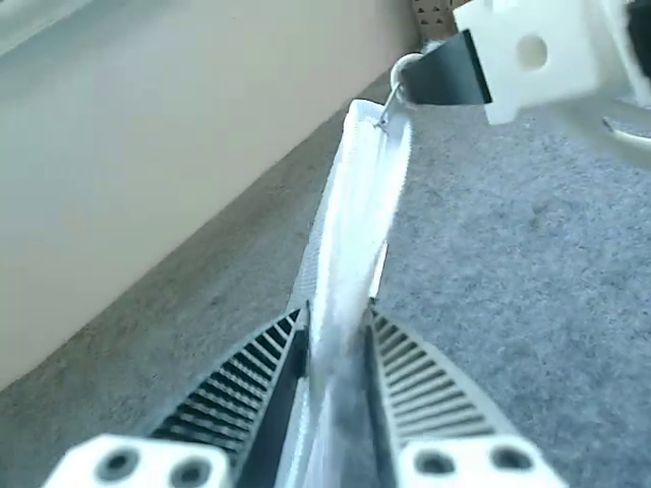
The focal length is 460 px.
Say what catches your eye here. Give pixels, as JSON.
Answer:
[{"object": "band", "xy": [356, 225]}]

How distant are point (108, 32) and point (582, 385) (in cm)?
47.8

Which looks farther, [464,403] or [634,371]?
[634,371]

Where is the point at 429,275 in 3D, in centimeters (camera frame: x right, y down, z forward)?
(7.5, 2.1, 33.5)

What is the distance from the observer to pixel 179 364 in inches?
14.79

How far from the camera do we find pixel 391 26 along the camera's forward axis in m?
0.626

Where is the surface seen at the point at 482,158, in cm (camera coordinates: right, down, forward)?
(13.7, -7.7, 40.5)

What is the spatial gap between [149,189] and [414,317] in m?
0.332

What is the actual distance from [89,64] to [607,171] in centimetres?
45.4

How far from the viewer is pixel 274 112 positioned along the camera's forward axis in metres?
0.559

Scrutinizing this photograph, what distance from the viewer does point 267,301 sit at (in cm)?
38.6

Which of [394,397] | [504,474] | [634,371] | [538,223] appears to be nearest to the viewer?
[504,474]

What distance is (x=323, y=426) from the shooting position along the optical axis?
0.125m

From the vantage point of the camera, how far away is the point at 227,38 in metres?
0.503

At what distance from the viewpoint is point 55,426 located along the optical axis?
0.385 m

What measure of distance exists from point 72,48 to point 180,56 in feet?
0.329

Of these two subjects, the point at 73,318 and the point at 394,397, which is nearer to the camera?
the point at 394,397

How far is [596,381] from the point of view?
24.0cm
